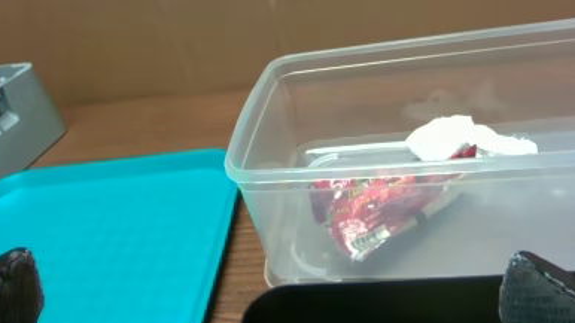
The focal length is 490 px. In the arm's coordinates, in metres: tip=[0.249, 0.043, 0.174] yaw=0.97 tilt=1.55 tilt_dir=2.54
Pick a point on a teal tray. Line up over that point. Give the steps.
Teal tray: at (118, 221)
Spot straight below the gripper: below the picture
Offset right in the picture ≈ -0.182 m
Offset up in the picture ≈ 0.281 m
Picture right, in the arm's axes = (cos(yaw), sin(yaw)) = (cos(0.97), sin(0.97)) = (0.565, 0.825)
Picture up, in the arm's axes = (-sin(yaw), cos(yaw)) = (-0.825, 0.565)
Move = offset right × picture right + offset up × picture up = -0.182 × (0.565, 0.825) + 0.281 × (-0.825, 0.565) = (-0.335, 0.009) m
Target = tip + move = (0.249, 0.043) + (-0.335, 0.009) = (-0.086, 0.052) m
Distance to move = √((-0.335)² + 0.009²) = 0.335 m
Lined up to begin with (within 0.02 m)? 0.335 ≥ 0.02, so no
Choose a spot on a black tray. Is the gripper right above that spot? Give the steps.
Black tray: at (440, 311)
Spot straight below the gripper: below the picture
Offset right in the picture ≈ 0.063 m
Offset up in the picture ≈ 0.122 m
Picture right, in the arm's axes = (cos(yaw), sin(yaw)) = (cos(0.97), sin(0.97)) = (0.565, 0.825)
Picture up, in the arm's axes = (-sin(yaw), cos(yaw)) = (-0.825, 0.565)
Move = offset right × picture right + offset up × picture up = 0.063 × (0.565, 0.825) + 0.122 × (-0.825, 0.565) = (-0.065, 0.121) m
Target = tip + move = (0.249, 0.043) + (-0.065, 0.121) = (0.184, 0.164) m
Distance to move = √((-0.065)² + 0.121²) = 0.137 m
Lined up (within 0.02 m)? 0.137 ≥ 0.02, so no
